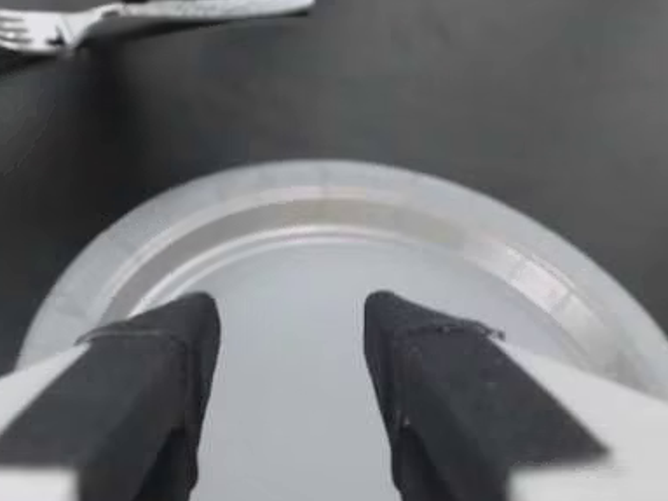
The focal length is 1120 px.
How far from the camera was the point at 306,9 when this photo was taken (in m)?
0.56

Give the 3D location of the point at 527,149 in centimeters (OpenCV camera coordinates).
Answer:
(9.2, -4.8, 53.1)

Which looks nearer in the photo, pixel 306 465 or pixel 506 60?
pixel 306 465

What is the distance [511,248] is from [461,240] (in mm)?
22

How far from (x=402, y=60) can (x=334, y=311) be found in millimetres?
167

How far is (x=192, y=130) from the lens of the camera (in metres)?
0.49

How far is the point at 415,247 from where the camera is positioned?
473 millimetres

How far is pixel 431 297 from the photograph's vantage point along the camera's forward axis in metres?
0.46

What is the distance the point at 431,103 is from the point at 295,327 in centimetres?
15.8

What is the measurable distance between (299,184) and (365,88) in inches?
3.50

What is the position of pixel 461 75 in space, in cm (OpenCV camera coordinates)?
(6.3, -8.7, 55.5)

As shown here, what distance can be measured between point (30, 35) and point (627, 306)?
0.28 metres

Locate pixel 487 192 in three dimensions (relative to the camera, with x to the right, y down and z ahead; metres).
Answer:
(0.069, -0.026, 0.505)

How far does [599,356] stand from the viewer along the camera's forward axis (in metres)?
0.45

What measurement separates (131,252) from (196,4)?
157mm

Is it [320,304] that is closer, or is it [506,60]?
[320,304]

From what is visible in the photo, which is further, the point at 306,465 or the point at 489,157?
the point at 489,157

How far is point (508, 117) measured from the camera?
543 millimetres

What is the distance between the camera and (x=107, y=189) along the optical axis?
1.500 feet

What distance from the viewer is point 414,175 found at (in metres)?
0.48

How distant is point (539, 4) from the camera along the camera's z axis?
2.003 ft
